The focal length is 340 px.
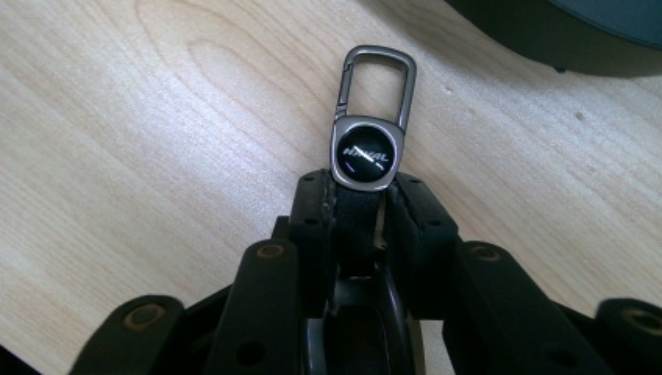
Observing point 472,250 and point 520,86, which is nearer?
point 472,250

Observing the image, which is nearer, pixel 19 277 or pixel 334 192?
pixel 334 192

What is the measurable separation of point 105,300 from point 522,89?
163mm

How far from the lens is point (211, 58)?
10.9cm

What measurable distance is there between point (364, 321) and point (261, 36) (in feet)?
0.291

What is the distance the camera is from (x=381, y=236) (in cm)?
9.3

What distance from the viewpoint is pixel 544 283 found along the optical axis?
113 millimetres

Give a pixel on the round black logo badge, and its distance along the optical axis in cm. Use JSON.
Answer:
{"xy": [367, 153], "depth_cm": 8.6}

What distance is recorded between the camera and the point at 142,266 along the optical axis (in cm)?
12.4

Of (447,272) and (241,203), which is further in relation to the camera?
(241,203)

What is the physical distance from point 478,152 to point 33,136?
152mm

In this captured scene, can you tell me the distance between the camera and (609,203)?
0.107m

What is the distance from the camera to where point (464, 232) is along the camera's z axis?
0.112m

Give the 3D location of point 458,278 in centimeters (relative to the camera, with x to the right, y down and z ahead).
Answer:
(2.5, 1.8, 6.6)

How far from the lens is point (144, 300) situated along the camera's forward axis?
0.061 m

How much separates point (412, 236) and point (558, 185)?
0.212 feet

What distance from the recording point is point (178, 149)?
0.378 ft

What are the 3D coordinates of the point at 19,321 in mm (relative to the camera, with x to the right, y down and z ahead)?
(-122, 53, 133)
